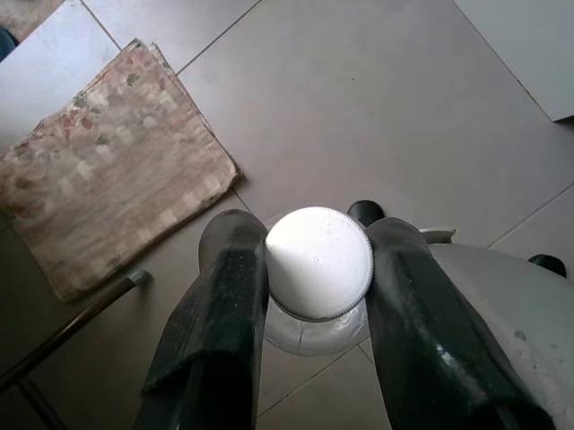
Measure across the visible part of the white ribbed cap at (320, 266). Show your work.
True size ~ 2.7 cm
Endpoints: (315, 207), (325, 321)
Apparent size = sqrt((325 - 315)**2 + (321 - 207)**2) = 114 px
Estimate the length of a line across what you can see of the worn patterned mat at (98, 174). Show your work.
True size ~ 42.4 cm
Endpoints: (18, 232), (194, 107)
Apparent size = sqrt((194 - 18)**2 + (232 - 107)**2) = 216 px
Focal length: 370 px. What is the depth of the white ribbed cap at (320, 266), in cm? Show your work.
Distance from the camera = focal length * true size / apparent size = 370 * 2.7 / 114 = 8.8 cm
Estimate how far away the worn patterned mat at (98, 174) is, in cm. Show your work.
Distance from the camera = focal length * true size / apparent size = 370 * 42.4 / 216 = 72.6 cm
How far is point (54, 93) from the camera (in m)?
0.678
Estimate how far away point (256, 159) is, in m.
0.655
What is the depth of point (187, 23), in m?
0.652
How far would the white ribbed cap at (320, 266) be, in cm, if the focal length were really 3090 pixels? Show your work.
Distance from the camera = focal length * true size / apparent size = 3090 * 2.7 / 114 = 73.2 cm
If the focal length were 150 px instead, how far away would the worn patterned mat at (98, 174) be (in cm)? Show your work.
Distance from the camera = focal length * true size / apparent size = 150 * 42.4 / 216 = 29.4 cm
